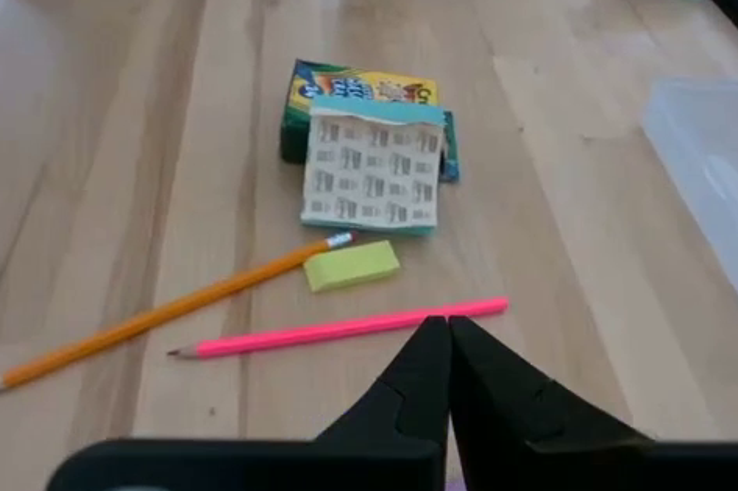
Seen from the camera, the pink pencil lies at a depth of 24 centimeters.
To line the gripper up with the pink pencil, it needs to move 7 centimeters left.
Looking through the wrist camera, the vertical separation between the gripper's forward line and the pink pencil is 7 centimeters down.
